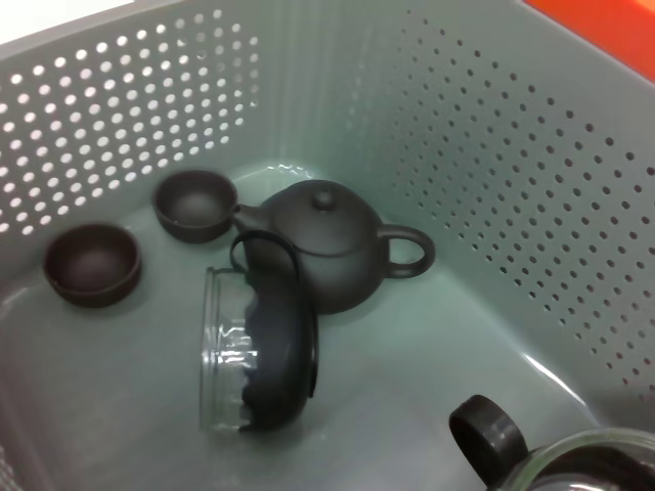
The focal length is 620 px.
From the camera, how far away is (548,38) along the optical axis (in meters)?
0.254

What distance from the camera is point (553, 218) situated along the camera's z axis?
0.297 m

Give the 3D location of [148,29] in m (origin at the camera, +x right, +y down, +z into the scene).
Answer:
(-0.086, -0.101, 0.290)

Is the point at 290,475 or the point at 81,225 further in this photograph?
the point at 81,225

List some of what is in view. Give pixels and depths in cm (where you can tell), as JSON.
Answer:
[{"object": "dark teapot", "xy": [328, 247], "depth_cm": 31.9}, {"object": "tipped glass cup", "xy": [257, 353]}]

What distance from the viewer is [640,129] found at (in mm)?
246

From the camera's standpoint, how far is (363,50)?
32.8cm

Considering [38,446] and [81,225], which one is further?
[81,225]

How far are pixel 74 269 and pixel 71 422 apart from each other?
81 millimetres

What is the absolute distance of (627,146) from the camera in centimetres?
25.3

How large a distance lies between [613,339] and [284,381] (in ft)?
0.541

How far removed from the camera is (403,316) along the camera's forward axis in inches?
13.78

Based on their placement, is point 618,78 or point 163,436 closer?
point 618,78

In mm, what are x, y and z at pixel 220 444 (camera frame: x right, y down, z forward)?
(-54, 93, 295)

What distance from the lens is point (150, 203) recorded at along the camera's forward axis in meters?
0.366

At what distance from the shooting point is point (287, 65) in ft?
1.155

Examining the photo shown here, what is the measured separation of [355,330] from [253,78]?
0.500 ft

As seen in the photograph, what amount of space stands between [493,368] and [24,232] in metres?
0.254
